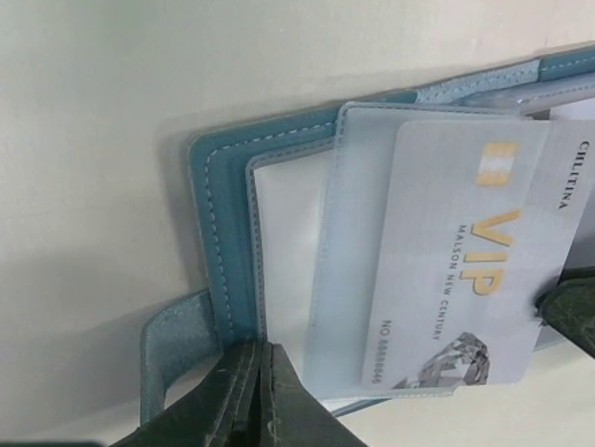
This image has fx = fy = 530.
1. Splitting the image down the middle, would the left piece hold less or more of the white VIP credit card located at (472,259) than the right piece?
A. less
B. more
A
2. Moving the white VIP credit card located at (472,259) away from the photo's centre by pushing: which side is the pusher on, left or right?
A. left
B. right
A
